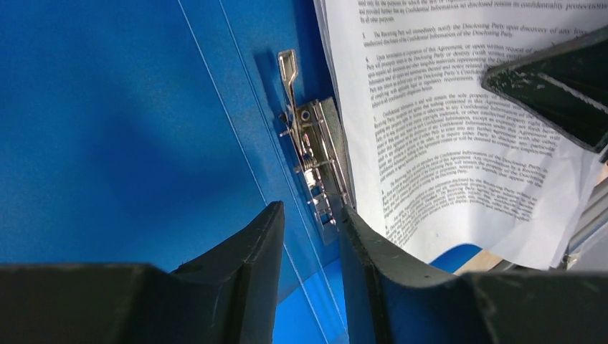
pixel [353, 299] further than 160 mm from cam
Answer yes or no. no
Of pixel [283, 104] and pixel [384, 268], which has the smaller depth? pixel [384, 268]
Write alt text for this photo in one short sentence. A black gripper reaches toward a metal clip on a blue folder, beside pages of printed text.
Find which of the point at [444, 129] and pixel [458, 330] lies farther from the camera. the point at [444, 129]
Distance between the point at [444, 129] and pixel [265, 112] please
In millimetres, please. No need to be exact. 146 mm
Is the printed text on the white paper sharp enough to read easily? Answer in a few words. No, it's too small and blurry.
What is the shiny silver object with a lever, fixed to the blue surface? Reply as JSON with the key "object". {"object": "metal clip"}
